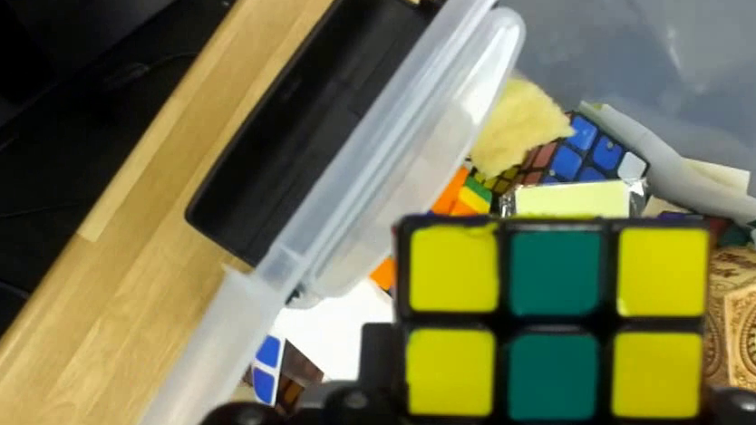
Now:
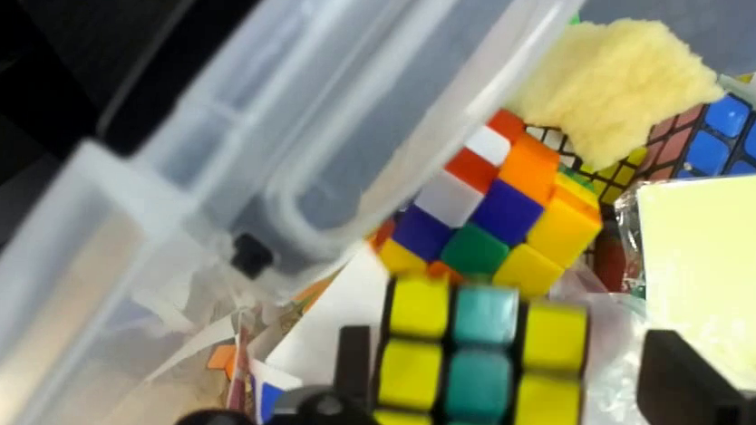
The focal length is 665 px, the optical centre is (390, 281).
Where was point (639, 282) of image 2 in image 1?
hidden
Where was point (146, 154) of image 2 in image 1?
[256, 272]
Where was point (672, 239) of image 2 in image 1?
hidden
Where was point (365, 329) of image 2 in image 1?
moved
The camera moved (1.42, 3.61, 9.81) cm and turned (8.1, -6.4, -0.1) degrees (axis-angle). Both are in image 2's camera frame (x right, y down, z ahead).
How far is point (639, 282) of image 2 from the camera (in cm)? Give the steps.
Same point in image 1: hidden, so can't triangulate
Depth by eye ~ 25.5 cm
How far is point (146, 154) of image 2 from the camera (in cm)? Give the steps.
Same point in image 1: (256, 272)
Lens distortion: small
With the camera's turn undone = (256, 272) rotated by (-8.1, 6.4, 0.1) degrees = (331, 366)
Disparity in y = 366 - 154 = 212 px
Pixels from centre = 366 - 281 = 85 px
Depth = (focal length * move down - pixels from centre * move ahead) / disparity = (665 * 3.61 - 85 * 9.81) / 212 = (2400.65 - 833.85) / 212 = 1566.8 / 212 = 7.4 cm
